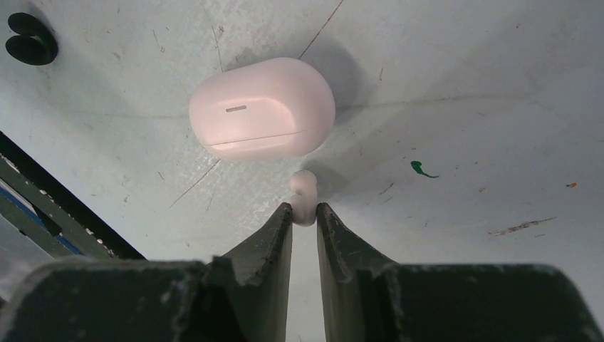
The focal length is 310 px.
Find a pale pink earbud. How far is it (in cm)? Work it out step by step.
Location: (305, 191)
Endpoints: (299, 225), (307, 170)
Size in pixels = sqrt((307 - 299)^2 + (225 - 170)^2) = 56 px
Actual size: about 2.7 cm
Distance from the camera = focal length * actual size / size in pixels = 310 * 2.7 / 56 = 14.9 cm
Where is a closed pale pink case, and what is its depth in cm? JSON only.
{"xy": [262, 108], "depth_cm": 11.4}
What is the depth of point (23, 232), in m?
0.355
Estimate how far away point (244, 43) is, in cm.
12.9
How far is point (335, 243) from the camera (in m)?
0.092
